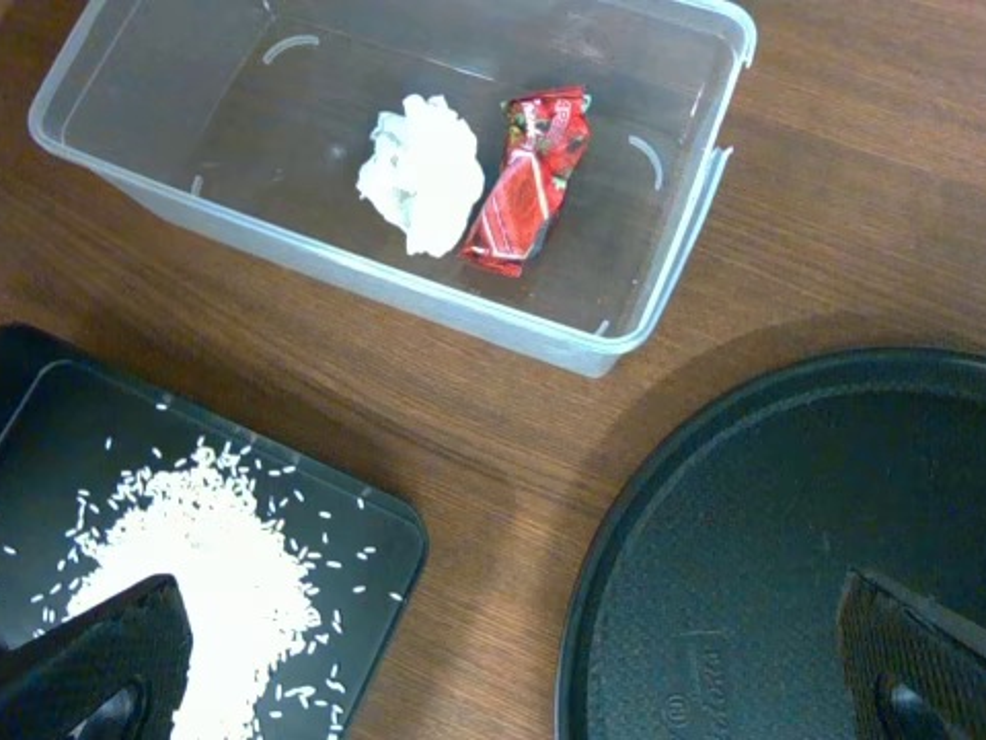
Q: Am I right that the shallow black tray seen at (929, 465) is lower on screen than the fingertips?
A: No.
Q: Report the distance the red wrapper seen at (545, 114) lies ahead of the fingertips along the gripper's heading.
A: 34.5 cm.
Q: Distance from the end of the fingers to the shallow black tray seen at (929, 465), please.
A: 33.9 cm.
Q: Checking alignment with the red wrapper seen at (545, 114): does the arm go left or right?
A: Right.
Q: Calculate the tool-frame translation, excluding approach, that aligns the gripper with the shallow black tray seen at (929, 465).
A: Right by 22.0 cm; down by 12.7 cm.
